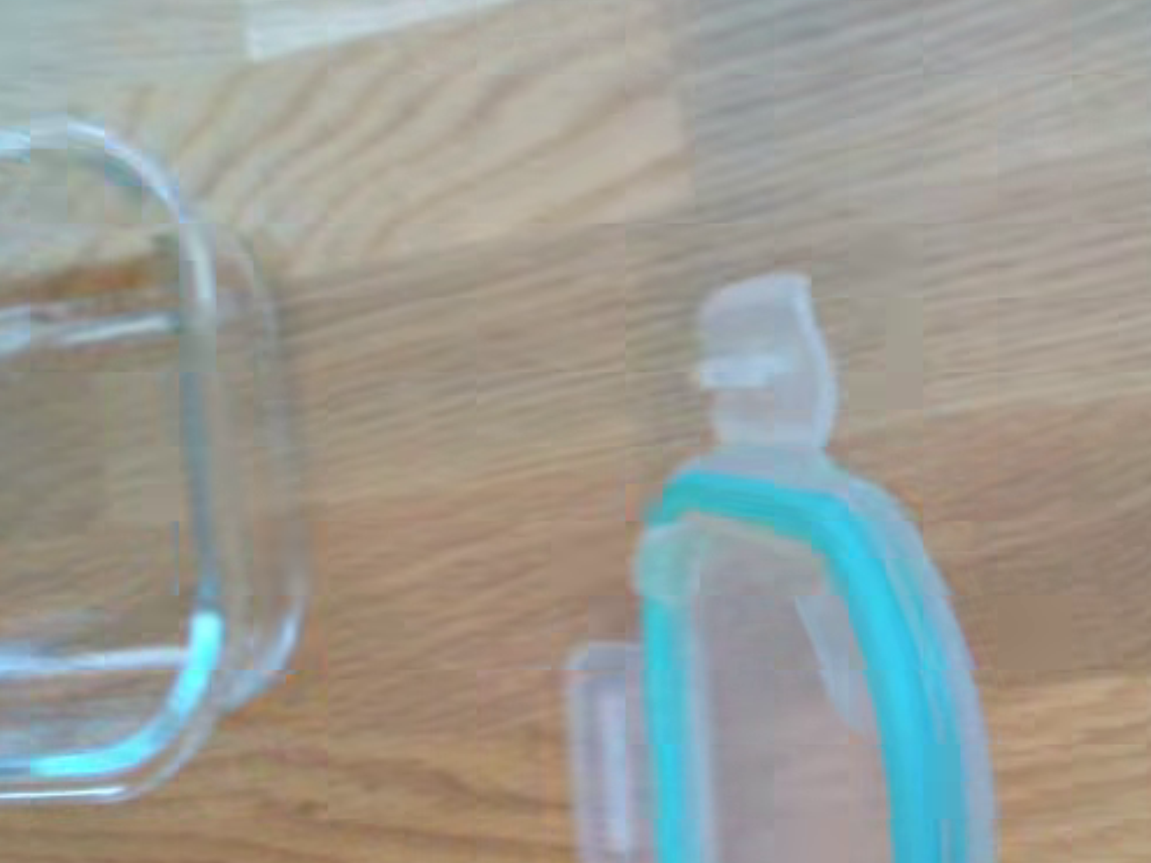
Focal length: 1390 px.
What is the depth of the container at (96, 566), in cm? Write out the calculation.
Actual size ≈ 14.7 cm
Edges: (93, 129), (93, 799)
Size in the image = 799 − 129 = 670 px
Depth = focal length × actual size / size in the image = 1390 × 14.7 / 670 = 30.5 cm
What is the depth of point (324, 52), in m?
0.319
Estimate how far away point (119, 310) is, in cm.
33.1
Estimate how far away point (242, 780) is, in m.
0.317
